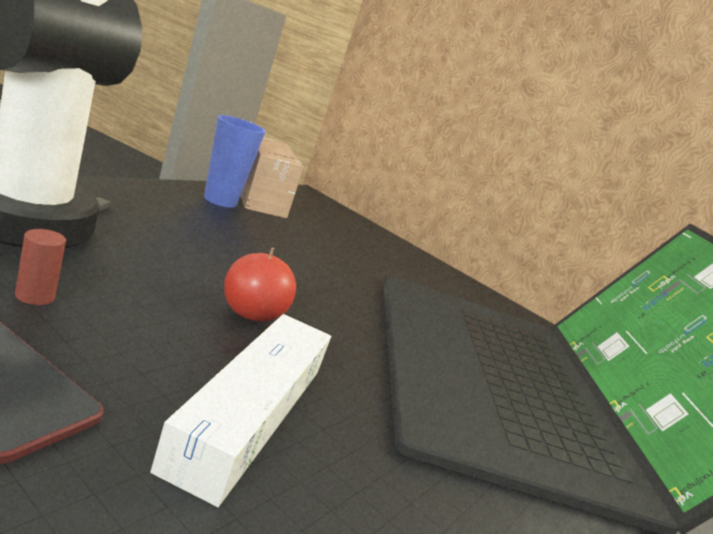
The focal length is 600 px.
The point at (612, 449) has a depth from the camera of 21.1 inches.
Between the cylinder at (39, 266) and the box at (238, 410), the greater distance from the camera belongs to the cylinder.
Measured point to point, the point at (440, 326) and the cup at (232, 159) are 13.8 inches apart.
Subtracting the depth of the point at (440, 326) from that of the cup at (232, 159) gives 4.8 inches.
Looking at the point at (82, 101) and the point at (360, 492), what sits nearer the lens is the point at (360, 492).
